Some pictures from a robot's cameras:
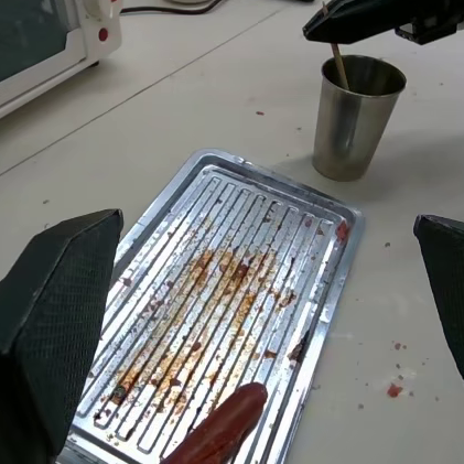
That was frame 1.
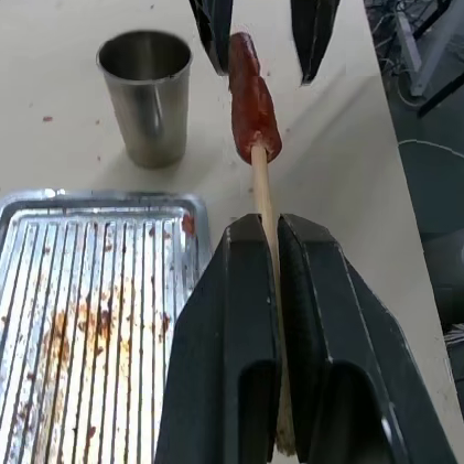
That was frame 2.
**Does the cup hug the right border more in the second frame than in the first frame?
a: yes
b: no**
b: no

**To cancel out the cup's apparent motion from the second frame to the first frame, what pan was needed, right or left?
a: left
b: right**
b: right

